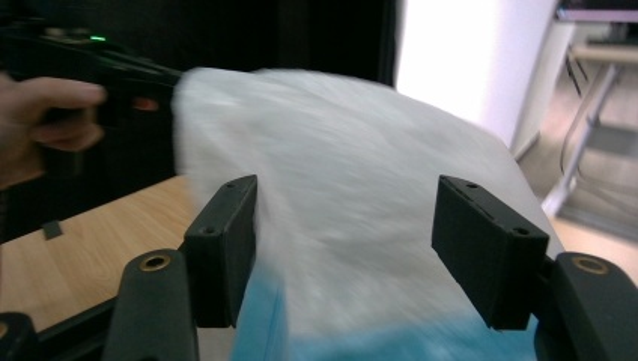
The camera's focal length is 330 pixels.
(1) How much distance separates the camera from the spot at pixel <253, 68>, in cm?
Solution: 149.0 centimetres
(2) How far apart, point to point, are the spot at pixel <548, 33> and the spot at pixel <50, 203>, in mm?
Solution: 2073 millimetres
